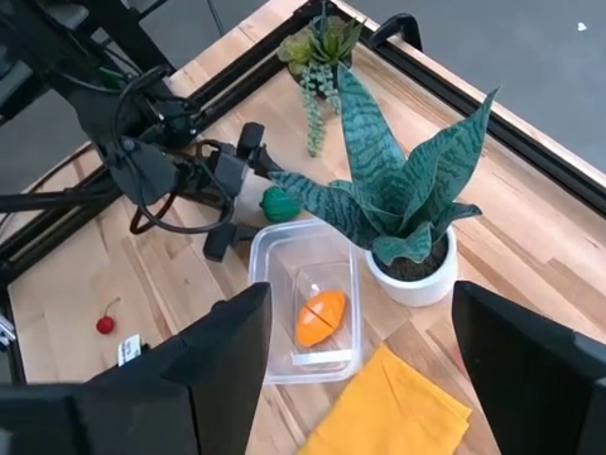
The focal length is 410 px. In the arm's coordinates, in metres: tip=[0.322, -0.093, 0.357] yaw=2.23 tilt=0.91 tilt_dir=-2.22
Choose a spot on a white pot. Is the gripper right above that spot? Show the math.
White pot: at (419, 292)
Where the gripper would land: (454, 411)
Gap right in the image ≈ -0.017 m
Gap up in the image ≈ 0.109 m
Image right, in the arm's axes = (cos(yaw), sin(yaw)) = (cos(2.23), sin(2.23)) = (-0.612, 0.790)
Image up, in the arm's axes = (-sin(yaw), cos(yaw)) = (-0.790, -0.612)
Move = gap right × image right + gap up × image up = -0.017 × (-0.612, 0.790) + 0.109 × (-0.790, -0.612) = (-0.076, -0.080) m
Target = tip + move = (0.322, -0.093) + (-0.076, -0.080) = (0.246, -0.173) m
Distance to move = √((-0.076)² + (-0.080)²) = 0.110 m
Lined up (within 0.02 m)? 0.110 ≥ 0.02, so no
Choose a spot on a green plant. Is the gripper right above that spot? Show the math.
Green plant: at (403, 183)
Where the gripper would land: (454, 411)
Gap right in the image ≈ -0.010 m
Gap up in the image ≈ 0.175 m
Image right, in the arm's axes = (cos(yaw), sin(yaw)) = (cos(2.23), sin(2.23)) = (-0.612, 0.790)
Image up, in the arm's axes = (-sin(yaw), cos(yaw)) = (-0.790, -0.612)
Move = gap right × image right + gap up × image up = -0.010 × (-0.612, 0.790) + 0.175 × (-0.790, -0.612) = (-0.132, -0.115) m
Target = tip + move = (0.322, -0.093) + (-0.132, -0.115) = (0.190, -0.208) m
Distance to move = √((-0.132)² + (-0.115)²) = 0.175 m
Lined up (within 0.02 m)? 0.175 ≥ 0.02, so no
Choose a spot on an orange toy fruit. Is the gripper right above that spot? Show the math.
Orange toy fruit: at (322, 311)
Where the gripper would land: (454, 411)
Gap right in the image ≈ -0.131 m
Gap up in the image ≈ 0.107 m
Image right, in the arm's axes = (cos(yaw), sin(yaw)) = (cos(2.23), sin(2.23)) = (-0.612, 0.790)
Image up, in the arm's axes = (-sin(yaw), cos(yaw)) = (-0.790, -0.612)
Move = gap right × image right + gap up × image up = -0.131 × (-0.612, 0.790) + 0.107 × (-0.790, -0.612) = (-0.004, -0.169) m
Target = tip + move = (0.322, -0.093) + (-0.004, -0.169) = (0.318, -0.262) m
Distance to move = √((-0.004)² + (-0.169)²) = 0.169 m
Lined up (within 0.02 m)? 0.169 ≥ 0.02, so no
